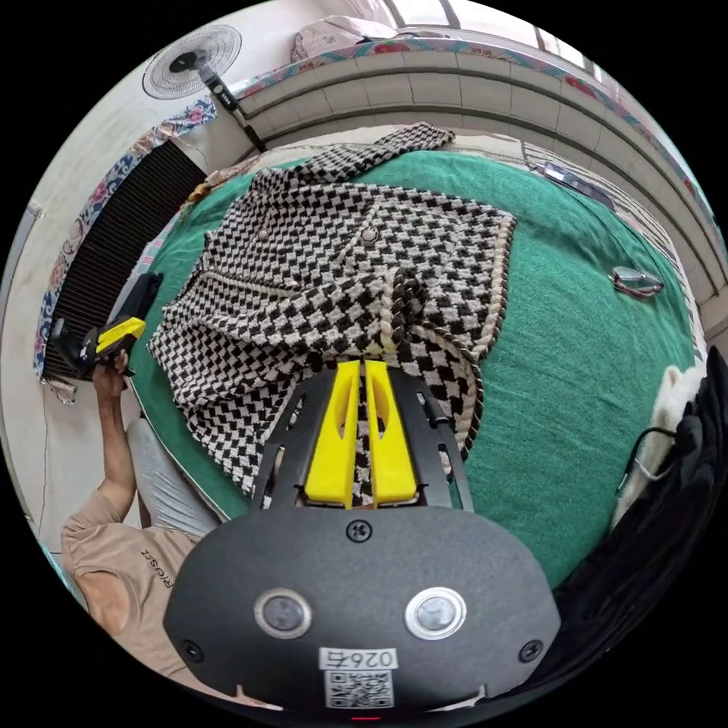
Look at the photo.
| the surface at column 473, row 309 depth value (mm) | 199 |
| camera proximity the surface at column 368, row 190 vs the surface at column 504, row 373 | surface at column 504, row 373 |
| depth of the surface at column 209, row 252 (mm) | 347 |
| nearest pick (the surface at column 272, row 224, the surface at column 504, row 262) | surface at column 504, row 262 |
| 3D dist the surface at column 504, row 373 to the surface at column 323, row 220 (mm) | 347 |
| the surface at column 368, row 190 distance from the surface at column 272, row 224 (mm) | 197 |
